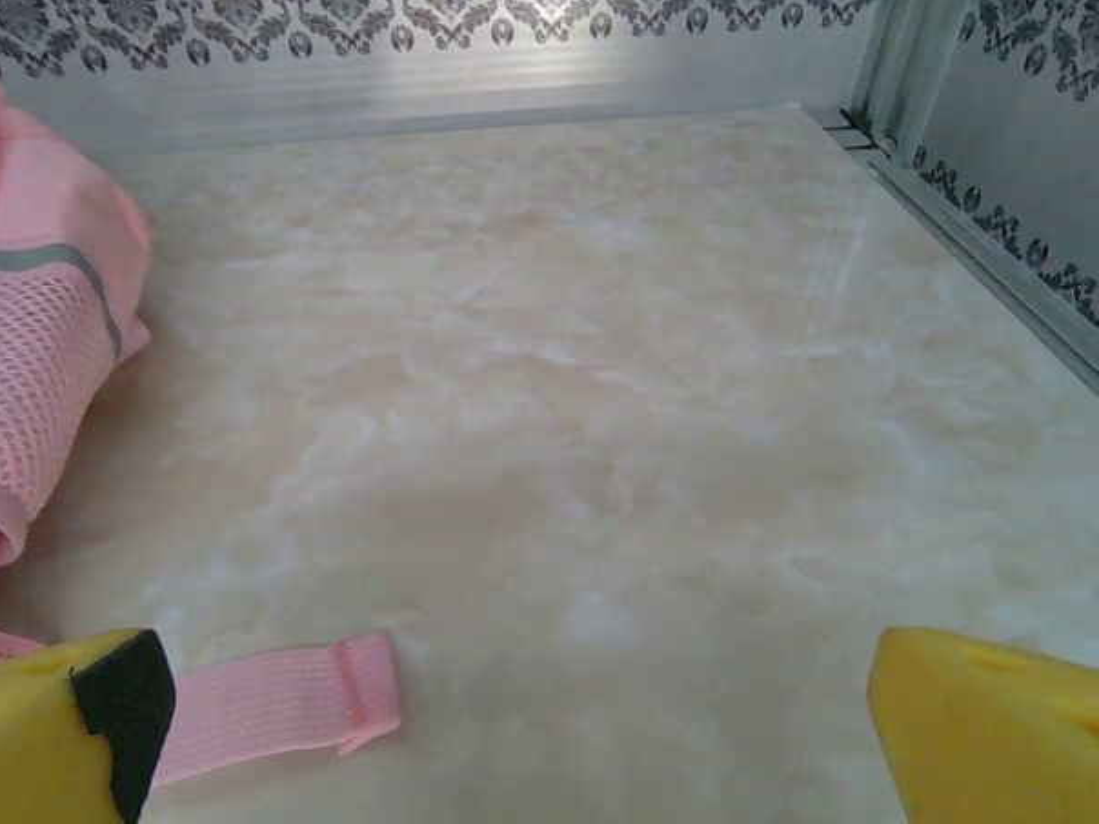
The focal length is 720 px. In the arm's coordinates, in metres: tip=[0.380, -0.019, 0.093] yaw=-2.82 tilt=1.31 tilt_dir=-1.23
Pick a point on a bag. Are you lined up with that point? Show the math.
Bag: at (26, 353)
Spot straight below the gripper: below the picture
Gap right in the picture ≈ -0.134 m
Gap up in the picture ≈ 0.105 m
Picture right, in the arm's axes = (cos(yaw), sin(yaw)) = (cos(-2.82), sin(-2.82)) = (-0.949, -0.316)
Picture up, in the arm's axes = (-sin(yaw), cos(yaw)) = (0.316, -0.949)
Move = gap right * picture right + gap up * picture up = -0.134 * (-0.949, -0.316) + 0.105 * (0.316, -0.949) = (0.160, -0.057) m
Target = tip + move = (0.380, -0.019) + (0.160, -0.057) = (0.540, -0.076) m
Distance to move = sqrt(0.160^2 + (-0.057)^2) = 0.170 m
Lined up (within 0.02 m)? 0.170 >= 0.02, so no
